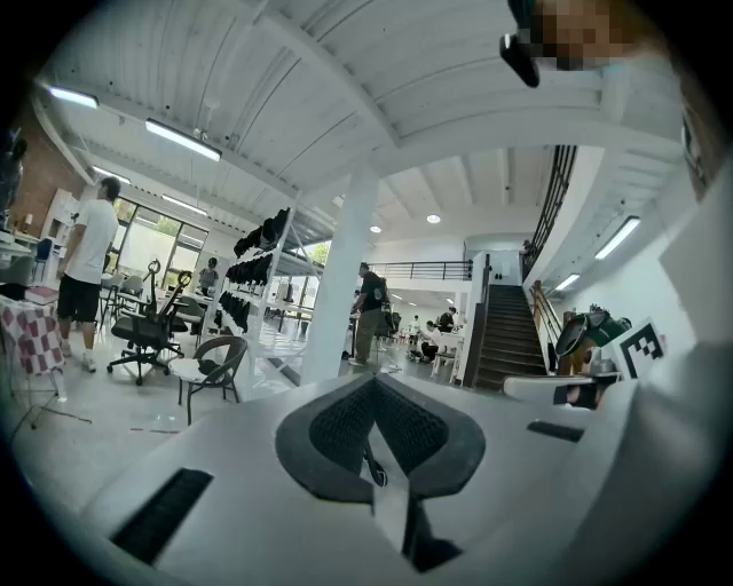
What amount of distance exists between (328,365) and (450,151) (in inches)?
86.70

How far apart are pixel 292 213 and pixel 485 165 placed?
242.71 inches

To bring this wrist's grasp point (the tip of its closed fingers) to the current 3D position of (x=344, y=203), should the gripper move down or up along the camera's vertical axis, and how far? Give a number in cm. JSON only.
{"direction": "up", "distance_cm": 93.1}

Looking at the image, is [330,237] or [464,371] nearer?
[330,237]

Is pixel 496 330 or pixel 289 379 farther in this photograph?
pixel 496 330

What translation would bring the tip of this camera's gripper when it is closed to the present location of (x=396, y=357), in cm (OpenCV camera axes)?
(58.1, 141.8, 348.6)

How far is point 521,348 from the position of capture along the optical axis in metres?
2.470

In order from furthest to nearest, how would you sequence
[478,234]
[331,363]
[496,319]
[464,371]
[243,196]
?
[478,234] → [496,319] → [243,196] → [464,371] → [331,363]

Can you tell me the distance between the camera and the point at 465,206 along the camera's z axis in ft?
20.954

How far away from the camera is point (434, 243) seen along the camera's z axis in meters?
7.034

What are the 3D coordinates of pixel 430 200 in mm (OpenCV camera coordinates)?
(2481, -3699, 6449)

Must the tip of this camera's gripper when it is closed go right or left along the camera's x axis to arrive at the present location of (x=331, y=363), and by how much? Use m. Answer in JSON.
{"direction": "left", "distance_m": 0.339}

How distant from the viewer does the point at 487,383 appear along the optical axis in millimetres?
2080

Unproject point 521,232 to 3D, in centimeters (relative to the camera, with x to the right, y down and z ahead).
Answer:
(562.4, -213.5, 500.9)

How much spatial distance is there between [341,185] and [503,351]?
3713 millimetres

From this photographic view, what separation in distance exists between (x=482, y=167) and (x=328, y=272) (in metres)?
6.216

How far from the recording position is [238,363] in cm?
106.1

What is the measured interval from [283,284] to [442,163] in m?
6.981

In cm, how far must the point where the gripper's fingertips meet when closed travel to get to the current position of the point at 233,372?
152.7

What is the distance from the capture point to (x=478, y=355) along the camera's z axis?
2.245 m

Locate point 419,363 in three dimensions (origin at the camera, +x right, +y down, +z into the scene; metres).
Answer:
(1.051, 1.544, 3.405)

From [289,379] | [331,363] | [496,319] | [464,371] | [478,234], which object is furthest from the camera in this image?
[478,234]

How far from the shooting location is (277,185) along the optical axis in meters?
2.292

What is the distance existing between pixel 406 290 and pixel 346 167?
5.951 meters

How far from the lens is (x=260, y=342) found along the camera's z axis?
1431 mm

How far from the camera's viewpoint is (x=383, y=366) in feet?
9.037

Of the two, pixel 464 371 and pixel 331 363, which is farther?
pixel 464 371
